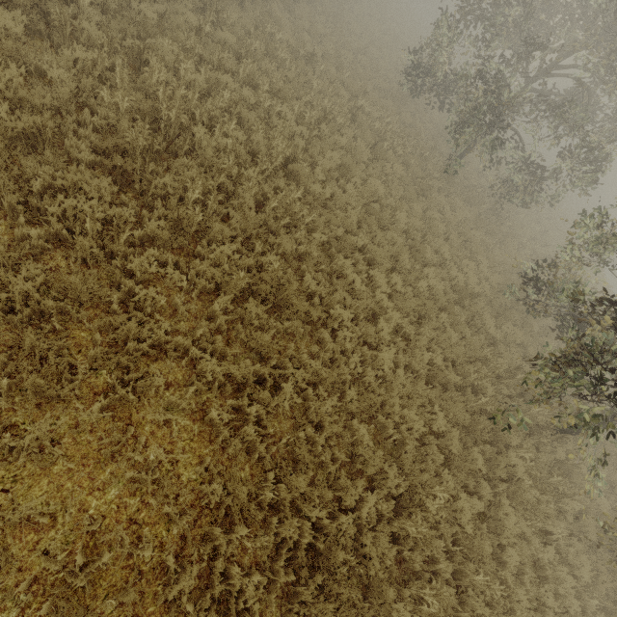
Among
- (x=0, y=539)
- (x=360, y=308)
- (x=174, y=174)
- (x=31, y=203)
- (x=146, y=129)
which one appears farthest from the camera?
(x=360, y=308)

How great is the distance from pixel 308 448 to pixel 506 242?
15.7 m

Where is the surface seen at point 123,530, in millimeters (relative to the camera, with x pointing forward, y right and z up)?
(3795, -2271, -2734)

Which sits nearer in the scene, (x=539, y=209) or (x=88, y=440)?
(x=88, y=440)

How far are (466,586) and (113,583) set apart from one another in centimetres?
597

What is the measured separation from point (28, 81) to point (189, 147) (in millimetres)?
2910

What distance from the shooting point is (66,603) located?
330 centimetres

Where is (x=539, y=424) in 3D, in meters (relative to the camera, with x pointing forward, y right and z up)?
(9.25, 6.92, -3.48)

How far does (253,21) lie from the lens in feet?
39.5

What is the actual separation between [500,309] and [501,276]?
2248mm

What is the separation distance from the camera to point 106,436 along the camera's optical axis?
412 cm

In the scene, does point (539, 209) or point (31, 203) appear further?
point (539, 209)

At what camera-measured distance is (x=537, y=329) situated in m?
13.0

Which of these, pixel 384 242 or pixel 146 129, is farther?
pixel 384 242

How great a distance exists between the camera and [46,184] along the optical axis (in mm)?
5023

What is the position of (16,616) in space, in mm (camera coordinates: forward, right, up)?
(3100, -2930, -3095)

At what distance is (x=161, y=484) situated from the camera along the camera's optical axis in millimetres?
4039

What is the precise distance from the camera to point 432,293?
9.71m

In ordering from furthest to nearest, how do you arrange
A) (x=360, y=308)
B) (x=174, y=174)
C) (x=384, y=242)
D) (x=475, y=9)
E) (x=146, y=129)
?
(x=475, y=9)
(x=384, y=242)
(x=360, y=308)
(x=174, y=174)
(x=146, y=129)

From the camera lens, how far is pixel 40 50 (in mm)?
6461

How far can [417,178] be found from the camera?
13.4m

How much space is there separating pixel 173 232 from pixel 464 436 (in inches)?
315
